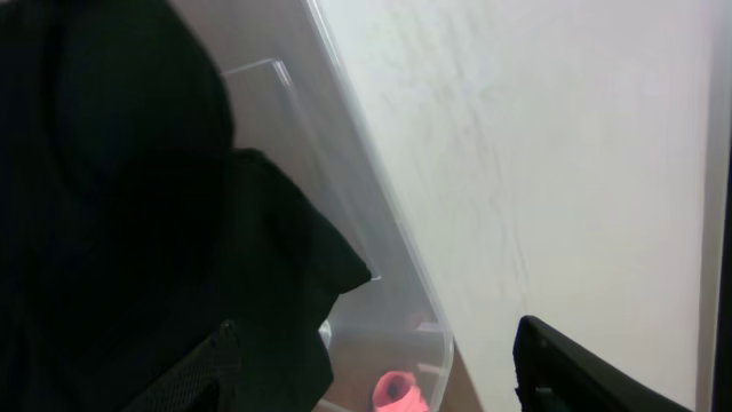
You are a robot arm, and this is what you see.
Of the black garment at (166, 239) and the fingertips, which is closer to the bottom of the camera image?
the fingertips
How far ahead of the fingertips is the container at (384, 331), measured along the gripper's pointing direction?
20.1 centimetres
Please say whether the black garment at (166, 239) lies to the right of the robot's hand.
no
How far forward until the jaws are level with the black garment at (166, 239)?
10.8 centimetres
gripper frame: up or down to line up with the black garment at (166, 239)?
down
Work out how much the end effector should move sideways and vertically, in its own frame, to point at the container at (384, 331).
right 1.7 centimetres and down 19.6 centimetres
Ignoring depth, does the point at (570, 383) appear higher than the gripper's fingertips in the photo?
no
